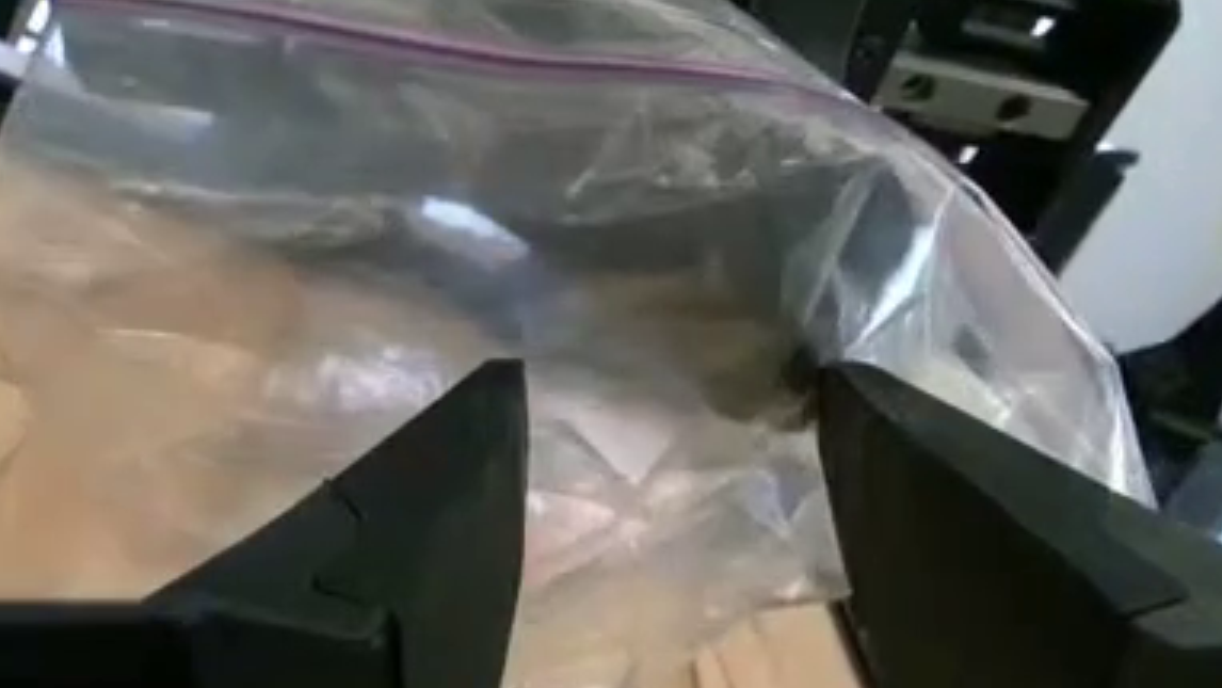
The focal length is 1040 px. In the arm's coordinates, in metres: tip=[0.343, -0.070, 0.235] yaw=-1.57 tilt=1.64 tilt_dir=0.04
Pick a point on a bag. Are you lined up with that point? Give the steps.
Bag: at (411, 145)
Spot straight below the gripper: (654, 418)
Offset right in the picture ≈ -0.035 m
Offset up in the picture ≈ 0.010 m
Picture right, in the arm's axes = (cos(yaw), sin(yaw)) = (cos(-1.57), sin(-1.57)) = (0.001, -1.000)
Picture up, in the arm's axes = (-sin(yaw), cos(yaw)) = (1.000, 0.001)
Move = offset right × picture right + offset up × picture up = -0.035 × (0.001, -1.000) + 0.010 × (1.000, 0.001) = (0.010, 0.035) m
New position = tip + move = (0.343, -0.070) + (0.010, 0.035) = (0.353, -0.035) m
Distance to move = √(0.010² + 0.035²) = 0.036 m
Lined up (within 0.02 m)? 0.036 ≥ 0.02, so no
